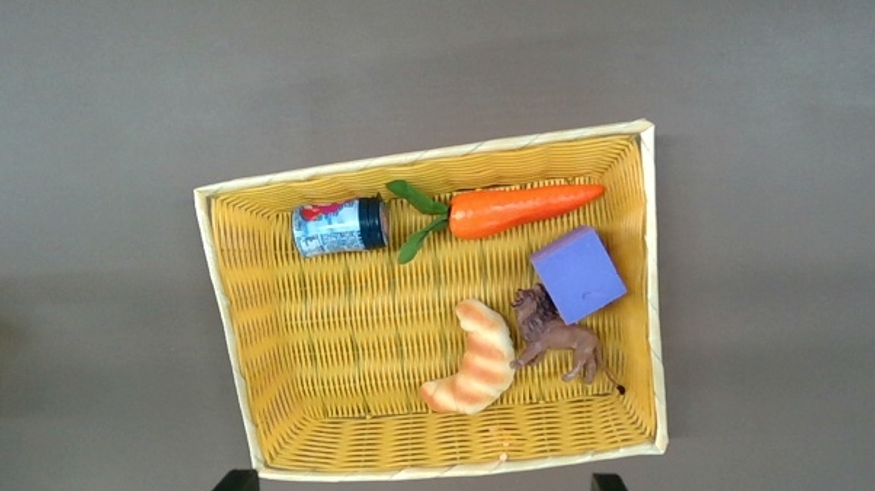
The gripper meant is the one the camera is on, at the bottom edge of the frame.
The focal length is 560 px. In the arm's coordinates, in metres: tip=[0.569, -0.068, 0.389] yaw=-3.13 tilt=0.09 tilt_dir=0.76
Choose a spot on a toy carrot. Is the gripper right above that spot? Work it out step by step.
Toy carrot: at (483, 212)
Going straight down, the gripper lands at: (478, 273)
Error right in the image: about 0.006 m
Error up in the image: about 0.059 m
Image right, in the arm's axes = (cos(yaw), sin(yaw)) = (cos(-3.13), sin(-3.13)) = (-1.000, -0.012)
Image up, in the arm's axes = (-sin(yaw), cos(yaw)) = (0.012, -1.000)
Move = error right * image right + error up * image up = 0.006 * (-1.000, -0.012) + 0.059 * (0.012, -1.000) = (-0.005, -0.059) m
New position = tip + move = (0.569, -0.068) + (-0.005, -0.059) = (0.564, -0.127) m
Length of the move = sqrt((-0.005)^2 + (-0.059)^2) = 0.059 m
Lined up (within 0.02 m)? 0.059 >= 0.02, so no
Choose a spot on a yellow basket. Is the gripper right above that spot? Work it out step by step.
Yellow basket: at (337, 337)
Going straight down, the gripper lands at: (478, 273)
Error right in the image: about -0.142 m
Error up in the image: about -0.065 m
Image right, in the arm's axes = (cos(yaw), sin(yaw)) = (cos(-3.13), sin(-3.13)) = (-1.000, -0.012)
Image up, in the arm's axes = (-sin(yaw), cos(yaw)) = (0.012, -1.000)
Move = error right * image right + error up * image up = -0.142 * (-1.000, -0.012) + (-0.065) * (0.012, -1.000) = (0.141, 0.067) m
New position = tip + move = (0.569, -0.068) + (0.141, 0.067) = (0.710, -0.001) m
Length of the move = sqrt(0.141^2 + 0.067^2) = 0.156 m
Lined up (within 0.02 m)? 0.156 >= 0.02, so no
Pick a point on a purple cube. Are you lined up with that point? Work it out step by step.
Purple cube: at (576, 270)
Going straight down, the gripper lands at: (478, 273)
Error right in the image: about 0.086 m
Error up in the image: about 0.010 m
Image right, in the arm's axes = (cos(yaw), sin(yaw)) = (cos(-3.13), sin(-3.13)) = (-1.000, -0.012)
Image up, in the arm's axes = (-sin(yaw), cos(yaw)) = (0.012, -1.000)
Move = error right * image right + error up * image up = 0.086 * (-1.000, -0.012) + 0.010 * (0.012, -1.000) = (-0.086, -0.011) m
New position = tip + move = (0.569, -0.068) + (-0.086, -0.011) = (0.483, -0.079) m
Length of the move = sqrt((-0.086)^2 + (-0.011)^2) = 0.087 m
Lined up (within 0.02 m)? 0.087 >= 0.02, so no
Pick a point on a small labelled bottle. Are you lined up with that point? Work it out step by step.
Small labelled bottle: at (351, 227)
Going straight down, the gripper lands at: (478, 273)
Error right in the image: about -0.109 m
Error up in the image: about 0.049 m
Image right, in the arm's axes = (cos(yaw), sin(yaw)) = (cos(-3.13), sin(-3.13)) = (-1.000, -0.012)
Image up, in the arm's axes = (-sin(yaw), cos(yaw)) = (0.012, -1.000)
Move = error right * image right + error up * image up = -0.109 * (-1.000, -0.012) + 0.049 * (0.012, -1.000) = (0.110, -0.048) m
New position = tip + move = (0.569, -0.068) + (0.110, -0.048) = (0.679, -0.116) m
Length of the move = sqrt(0.110^2 + (-0.048)^2) = 0.120 m
Lined up (within 0.02 m)? 0.120 >= 0.02, so no
